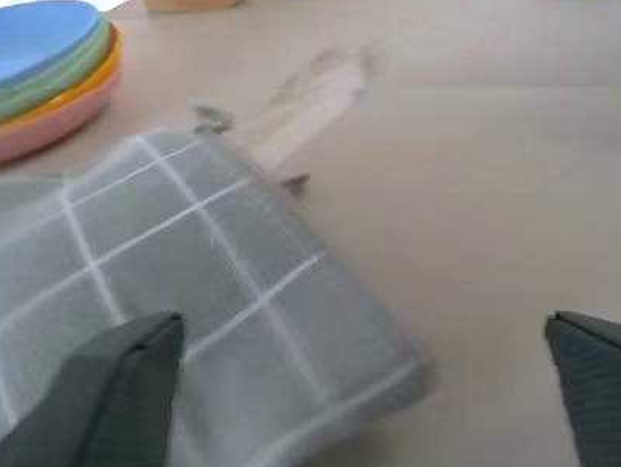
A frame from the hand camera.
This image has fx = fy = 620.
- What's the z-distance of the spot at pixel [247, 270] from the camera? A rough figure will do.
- 18 cm
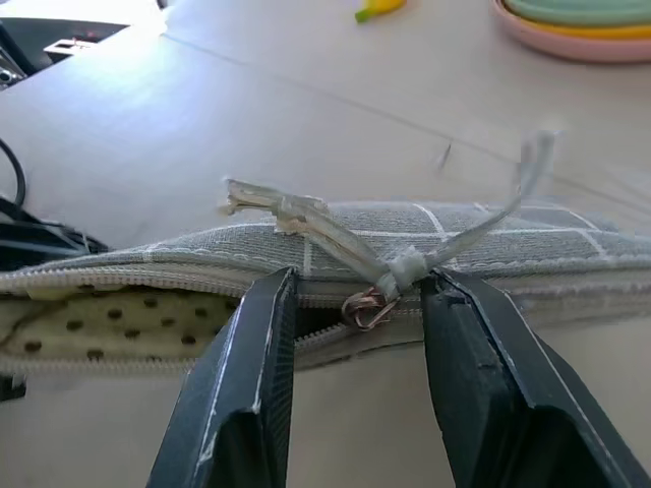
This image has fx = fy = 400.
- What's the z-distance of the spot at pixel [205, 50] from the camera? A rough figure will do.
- 46 cm
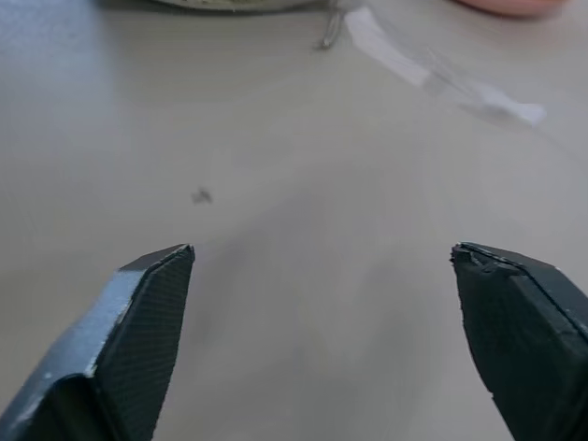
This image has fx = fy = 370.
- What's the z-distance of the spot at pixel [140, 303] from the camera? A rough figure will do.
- 7 cm
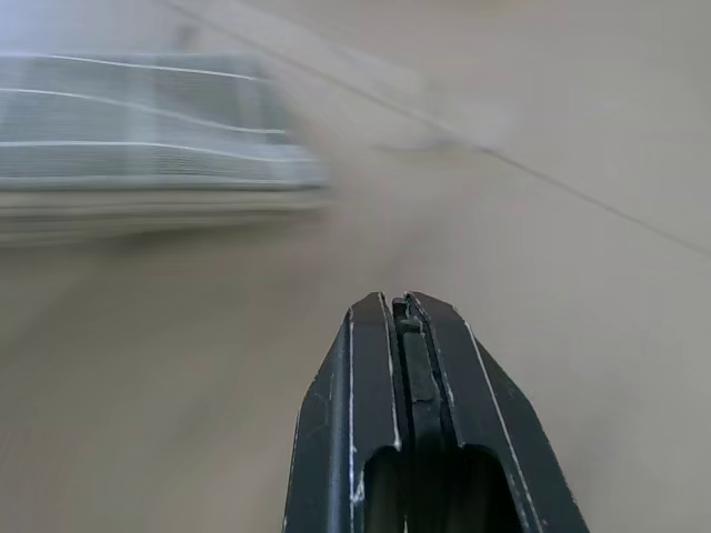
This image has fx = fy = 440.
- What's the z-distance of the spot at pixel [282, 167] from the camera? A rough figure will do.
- 16 cm
